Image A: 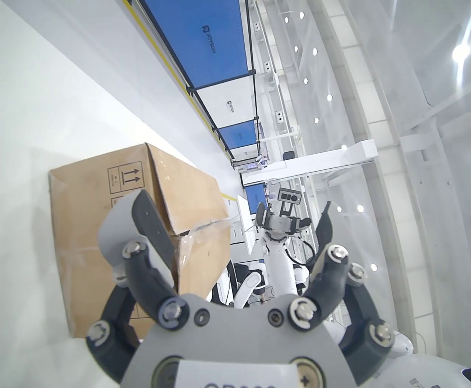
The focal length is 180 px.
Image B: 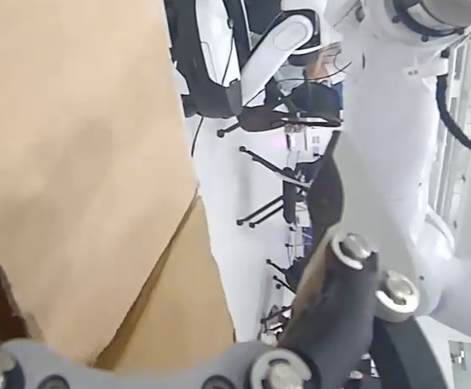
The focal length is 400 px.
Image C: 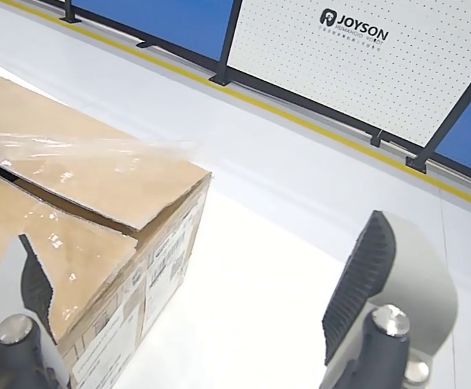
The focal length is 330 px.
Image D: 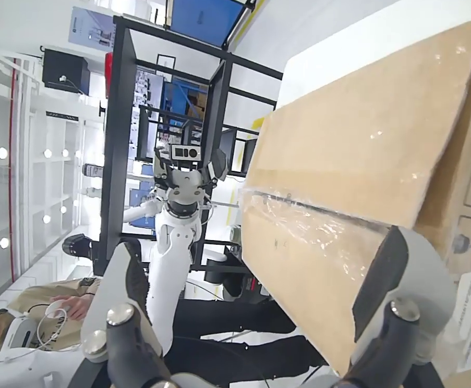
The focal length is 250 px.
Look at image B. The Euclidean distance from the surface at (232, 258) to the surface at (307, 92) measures 1346 mm.
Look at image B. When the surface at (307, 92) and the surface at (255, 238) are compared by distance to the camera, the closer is the surface at (307, 92).
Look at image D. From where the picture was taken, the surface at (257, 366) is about 880 mm away.
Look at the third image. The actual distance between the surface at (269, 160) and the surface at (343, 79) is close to 900 mm.
